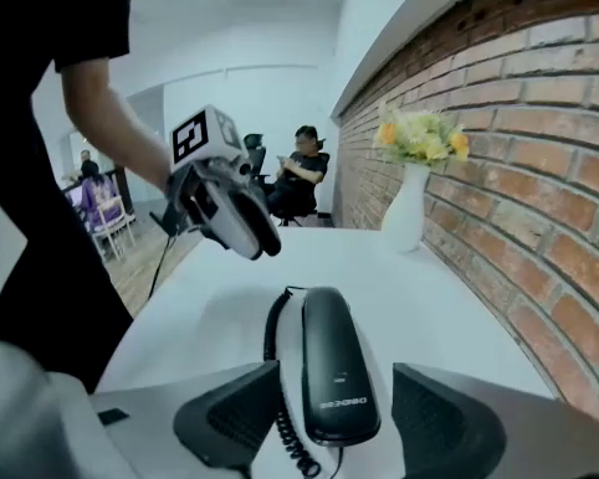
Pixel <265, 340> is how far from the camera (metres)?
Roughly 0.200m.
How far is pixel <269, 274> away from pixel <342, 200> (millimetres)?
Around 1678mm.
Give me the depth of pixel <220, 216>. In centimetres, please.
That's 18.8cm.
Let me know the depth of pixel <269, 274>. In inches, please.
About 13.1in from the camera.
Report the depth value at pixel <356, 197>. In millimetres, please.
1305mm or so.
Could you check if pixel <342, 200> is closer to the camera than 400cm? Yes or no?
Yes.
